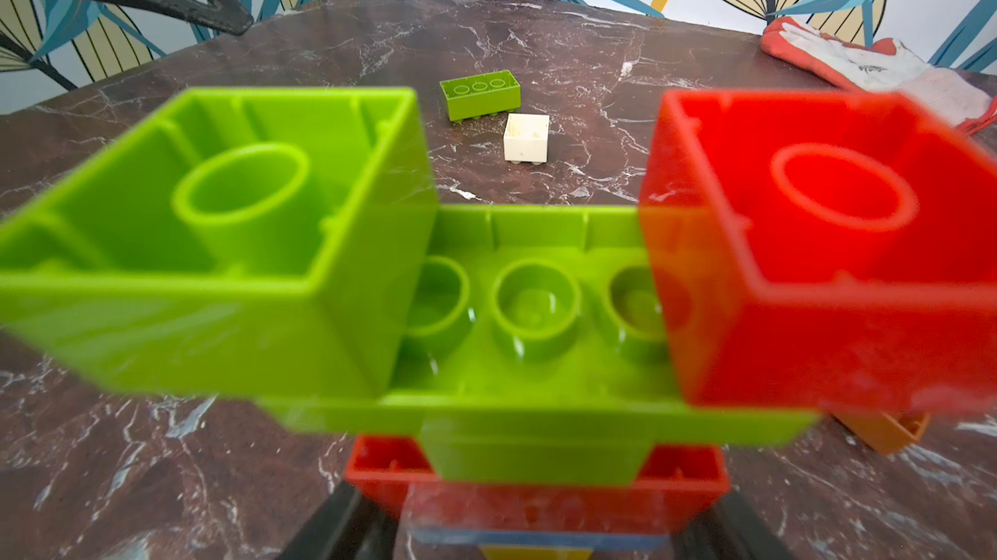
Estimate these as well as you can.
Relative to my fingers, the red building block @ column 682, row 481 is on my right.
